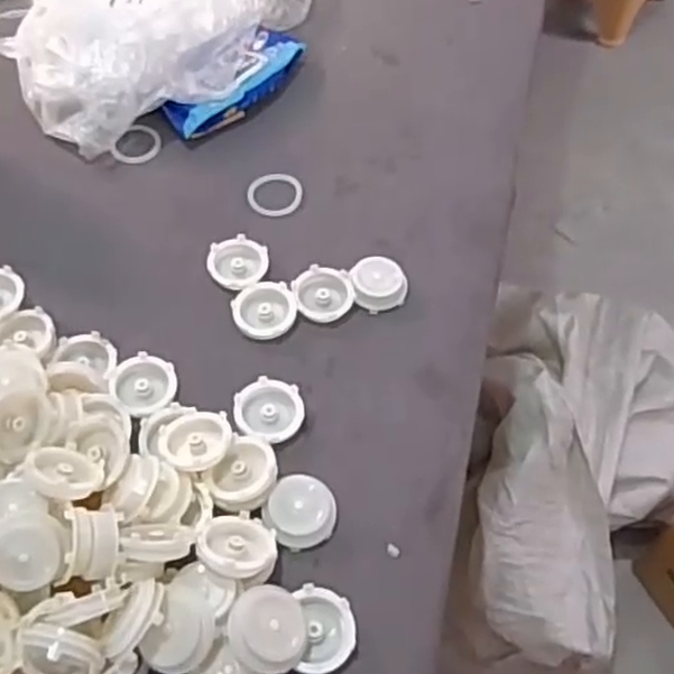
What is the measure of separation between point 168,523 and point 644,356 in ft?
3.157

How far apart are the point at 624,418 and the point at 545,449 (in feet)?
0.884

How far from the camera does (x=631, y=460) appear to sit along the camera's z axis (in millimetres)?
1254

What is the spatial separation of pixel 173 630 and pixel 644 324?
105.0 cm

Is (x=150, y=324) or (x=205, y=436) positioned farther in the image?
(x=150, y=324)

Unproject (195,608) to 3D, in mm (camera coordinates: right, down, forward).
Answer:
(-99, 188, 562)

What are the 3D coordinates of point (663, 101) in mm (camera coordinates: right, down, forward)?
(816, -593, 2075)

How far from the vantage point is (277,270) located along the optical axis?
2.587ft

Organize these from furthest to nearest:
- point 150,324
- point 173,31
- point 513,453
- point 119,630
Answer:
point 513,453 > point 173,31 > point 150,324 > point 119,630

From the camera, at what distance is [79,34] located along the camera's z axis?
35.06 inches

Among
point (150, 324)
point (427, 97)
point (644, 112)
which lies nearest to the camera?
point (150, 324)

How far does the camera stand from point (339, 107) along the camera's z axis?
0.942 meters

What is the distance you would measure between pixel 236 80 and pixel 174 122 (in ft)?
0.298

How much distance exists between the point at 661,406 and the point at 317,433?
2.585 ft

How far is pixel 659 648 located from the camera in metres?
1.329

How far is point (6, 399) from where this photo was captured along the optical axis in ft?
2.032

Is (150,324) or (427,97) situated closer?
(150,324)

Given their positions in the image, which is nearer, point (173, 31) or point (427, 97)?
point (173, 31)

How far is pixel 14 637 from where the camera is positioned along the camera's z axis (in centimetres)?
55.1

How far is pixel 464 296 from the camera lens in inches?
31.24

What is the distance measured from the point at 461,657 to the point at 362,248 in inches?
30.22

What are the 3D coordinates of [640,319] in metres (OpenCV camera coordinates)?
(0.500, -0.031, 1.376)

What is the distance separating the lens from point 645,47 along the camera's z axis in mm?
2221
